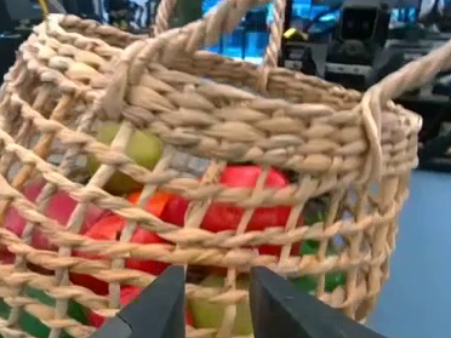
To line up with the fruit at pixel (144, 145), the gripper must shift left.
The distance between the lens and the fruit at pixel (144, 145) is 17.5 cm.
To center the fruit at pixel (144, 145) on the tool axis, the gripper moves 2.7 cm to the left and 2.5 cm up.
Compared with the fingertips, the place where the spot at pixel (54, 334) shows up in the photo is lower.
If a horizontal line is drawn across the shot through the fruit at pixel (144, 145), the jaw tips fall below it.
